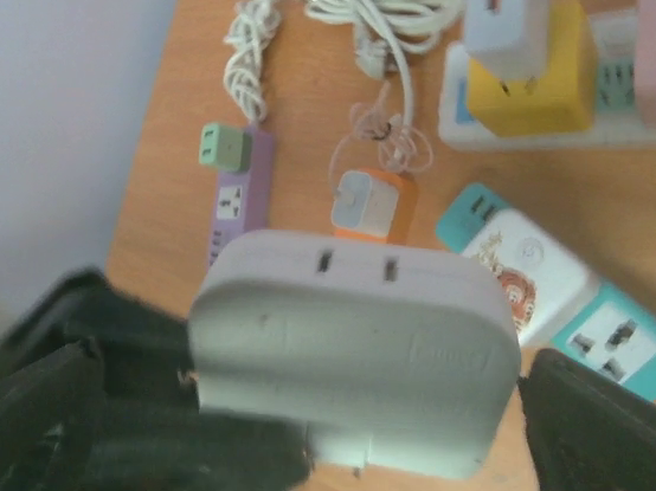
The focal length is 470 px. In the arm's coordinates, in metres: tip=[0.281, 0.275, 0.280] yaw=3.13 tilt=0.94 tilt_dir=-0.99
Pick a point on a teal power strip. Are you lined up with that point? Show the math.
Teal power strip: pixel (613, 335)
Going straight down, the gripper lands at: (312, 371)
Gap right in the picture ≈ 0.030 m
Gap up in the picture ≈ 0.010 m
Picture right, in the arm's axes = (cos(yaw), sin(yaw)) = (cos(3.13), sin(3.13)) = (-1.000, 0.012)
Picture up, in the arm's axes = (-sin(yaw), cos(yaw)) = (-0.012, -1.000)
Move = gap right * picture right + gap up * picture up = 0.030 * (-1.000, 0.012) + 0.010 * (-0.012, -1.000) = (-0.030, -0.010) m
Target = tip + move = (0.281, 0.275) + (-0.030, -0.010) = (0.251, 0.265) m
Length of the move = sqrt((-0.030)^2 + (-0.010)^2) = 0.032 m
Lined up (within 0.02 m)? 0.032 >= 0.02, so no
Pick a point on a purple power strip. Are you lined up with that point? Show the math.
Purple power strip: pixel (243, 193)
Going straight down, the gripper lands at: (312, 371)
Gap right in the picture ≈ -0.267 m
Gap up in the picture ≈ 0.151 m
Picture right, in the arm's axes = (cos(yaw), sin(yaw)) = (cos(3.13), sin(3.13)) = (-1.000, 0.012)
Picture up, in the arm's axes = (-sin(yaw), cos(yaw)) = (-0.012, -1.000)
Move = gap right * picture right + gap up * picture up = -0.267 * (-1.000, 0.012) + 0.151 * (-0.012, -1.000) = (0.265, -0.154) m
Target = tip + move = (0.281, 0.275) + (0.265, -0.154) = (0.546, 0.121) m
Length of the move = sqrt(0.265^2 + (-0.154)^2) = 0.306 m
Lined up (within 0.02 m)? 0.306 >= 0.02, so no
